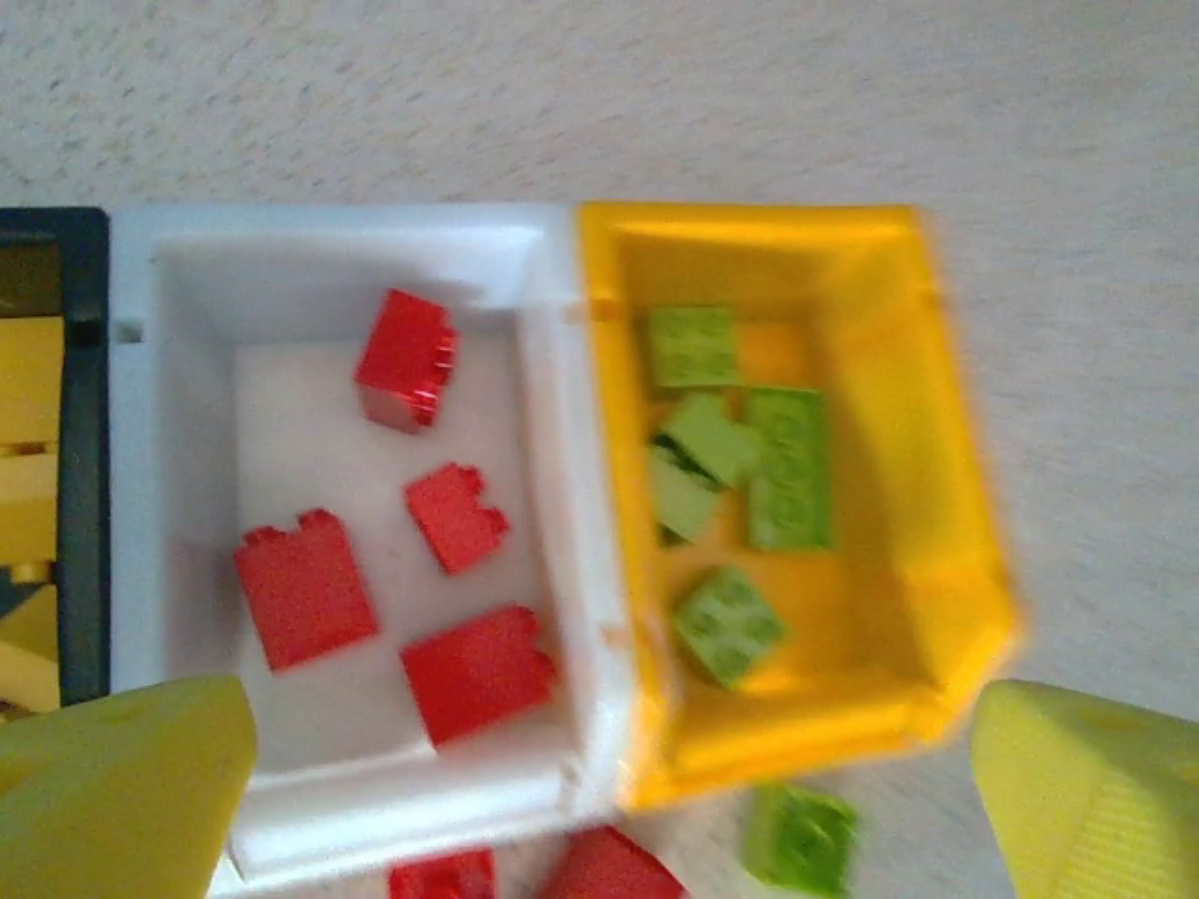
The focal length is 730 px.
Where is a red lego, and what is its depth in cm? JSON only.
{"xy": [302, 581], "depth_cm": 21.5}
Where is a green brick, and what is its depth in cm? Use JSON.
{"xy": [725, 622], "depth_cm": 25.3}
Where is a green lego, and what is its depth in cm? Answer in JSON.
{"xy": [797, 847], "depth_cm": 24.4}
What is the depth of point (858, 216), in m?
0.237
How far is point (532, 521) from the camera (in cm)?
26.2
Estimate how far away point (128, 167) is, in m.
0.264
